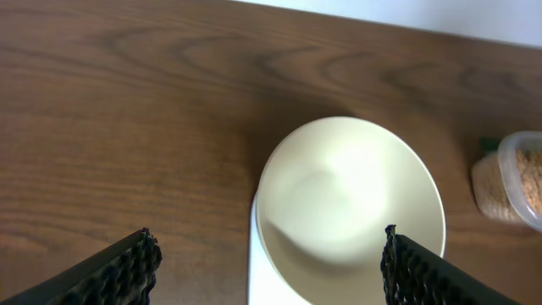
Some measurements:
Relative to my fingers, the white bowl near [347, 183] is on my right.
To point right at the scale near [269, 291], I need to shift three millimetres to the left and one hundred sixty-nine millimetres down.
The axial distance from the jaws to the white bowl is one hundred eighty-six millimetres.
